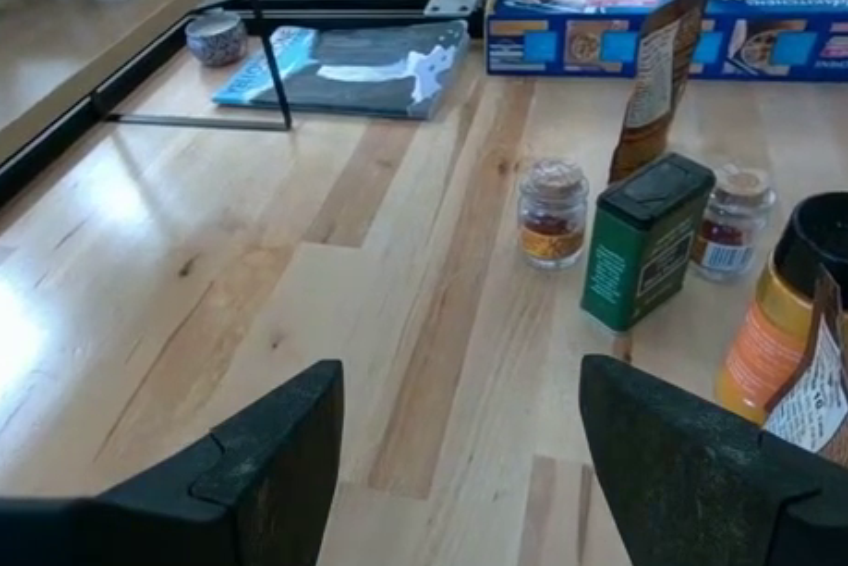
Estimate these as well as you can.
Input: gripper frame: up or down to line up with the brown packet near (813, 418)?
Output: down
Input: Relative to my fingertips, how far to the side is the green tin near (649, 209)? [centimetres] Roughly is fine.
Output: 11 cm right
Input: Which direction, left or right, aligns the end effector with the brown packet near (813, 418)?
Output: right
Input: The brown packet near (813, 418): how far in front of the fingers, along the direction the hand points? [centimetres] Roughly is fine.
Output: 7 cm
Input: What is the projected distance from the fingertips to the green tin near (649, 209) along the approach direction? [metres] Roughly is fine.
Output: 0.18 m
